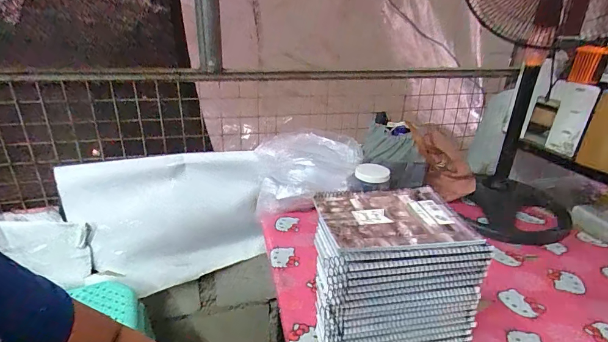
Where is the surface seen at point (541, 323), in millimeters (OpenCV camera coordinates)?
(466, 299, 674)

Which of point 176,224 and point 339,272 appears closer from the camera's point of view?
point 339,272

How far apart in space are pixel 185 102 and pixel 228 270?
55.5 cm

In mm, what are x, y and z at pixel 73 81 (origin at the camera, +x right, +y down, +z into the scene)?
(-578, -224, 864)

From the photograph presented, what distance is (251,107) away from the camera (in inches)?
39.75

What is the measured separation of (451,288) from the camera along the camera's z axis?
463 millimetres

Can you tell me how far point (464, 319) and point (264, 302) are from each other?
86.4cm

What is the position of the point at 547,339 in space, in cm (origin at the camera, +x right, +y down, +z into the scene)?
(45.1, 31.2, 63.9)

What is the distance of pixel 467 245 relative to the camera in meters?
0.436

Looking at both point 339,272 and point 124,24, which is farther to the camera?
point 124,24

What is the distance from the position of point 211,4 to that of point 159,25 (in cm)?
29.2

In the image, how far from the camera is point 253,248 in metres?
1.127

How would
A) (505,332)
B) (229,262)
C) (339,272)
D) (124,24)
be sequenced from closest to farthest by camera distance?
(339,272)
(505,332)
(124,24)
(229,262)

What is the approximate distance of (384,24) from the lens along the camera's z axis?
151.4 centimetres

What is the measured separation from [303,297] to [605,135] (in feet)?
3.023

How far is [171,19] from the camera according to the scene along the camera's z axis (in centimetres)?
104.8

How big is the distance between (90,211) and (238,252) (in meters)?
0.443

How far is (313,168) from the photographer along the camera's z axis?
3.023 ft

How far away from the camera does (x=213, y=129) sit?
3.375 feet

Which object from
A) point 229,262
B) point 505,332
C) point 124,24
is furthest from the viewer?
point 229,262

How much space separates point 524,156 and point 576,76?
29.4 cm

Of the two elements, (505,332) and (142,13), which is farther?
(142,13)

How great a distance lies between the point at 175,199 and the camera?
1042 mm
